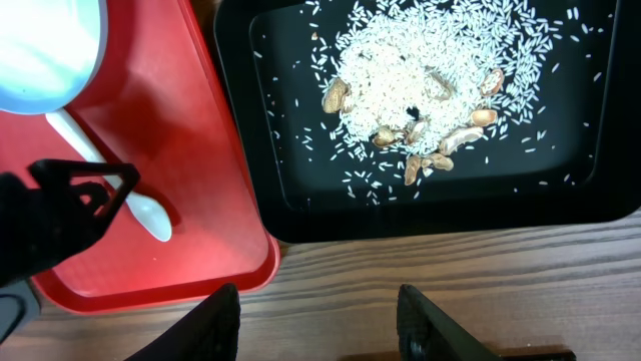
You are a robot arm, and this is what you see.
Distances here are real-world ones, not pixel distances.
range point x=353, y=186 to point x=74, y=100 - 25.8 centimeters
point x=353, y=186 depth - 27.6 centimeters
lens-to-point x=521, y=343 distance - 31.2 centimeters
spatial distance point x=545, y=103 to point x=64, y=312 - 55.1 centimeters
